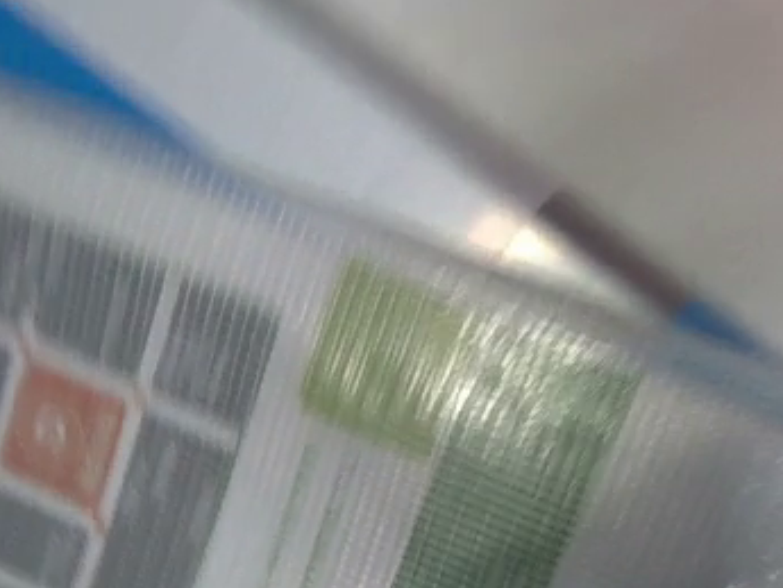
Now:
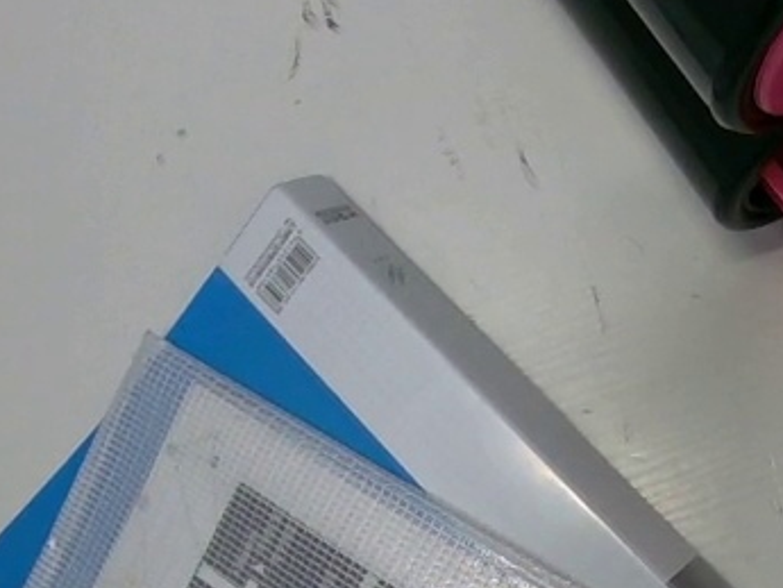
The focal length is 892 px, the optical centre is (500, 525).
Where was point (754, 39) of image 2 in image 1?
out of view
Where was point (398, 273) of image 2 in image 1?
out of view
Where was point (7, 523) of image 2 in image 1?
out of view
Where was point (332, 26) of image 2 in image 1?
out of view
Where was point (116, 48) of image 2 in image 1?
out of view
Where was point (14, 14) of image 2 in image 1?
out of view
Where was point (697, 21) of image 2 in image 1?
out of view
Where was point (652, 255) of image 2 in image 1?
out of view
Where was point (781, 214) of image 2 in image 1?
out of view
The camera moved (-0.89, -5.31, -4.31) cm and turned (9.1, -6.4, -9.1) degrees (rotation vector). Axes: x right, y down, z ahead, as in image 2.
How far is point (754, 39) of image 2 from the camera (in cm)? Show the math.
Match in image 1: out of view, so can't triangulate
Estimated depth: about 17.7 cm
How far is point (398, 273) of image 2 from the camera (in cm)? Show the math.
Match in image 1: out of view, so can't triangulate
Estimated depth: about 29.9 cm
